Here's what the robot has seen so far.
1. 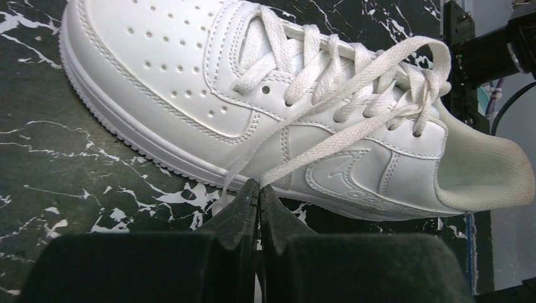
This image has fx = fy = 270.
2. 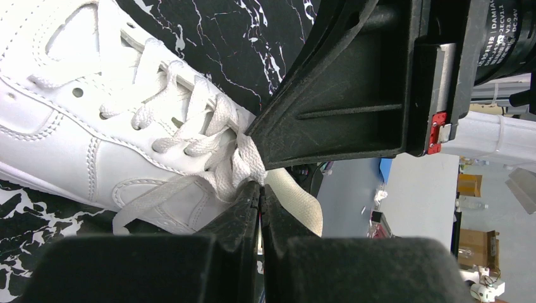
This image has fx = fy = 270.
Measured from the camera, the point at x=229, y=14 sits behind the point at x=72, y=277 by 24.2 centimeters.
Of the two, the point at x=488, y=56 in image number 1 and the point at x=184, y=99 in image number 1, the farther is the point at x=488, y=56 in image number 1.
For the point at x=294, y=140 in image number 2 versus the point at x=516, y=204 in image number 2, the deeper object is the point at x=516, y=204 in image number 2.
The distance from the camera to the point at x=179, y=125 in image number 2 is 12.9 centimeters.
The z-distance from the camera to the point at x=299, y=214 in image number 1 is 21.6 centimeters.
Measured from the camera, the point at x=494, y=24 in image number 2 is 12.3 centimeters away.
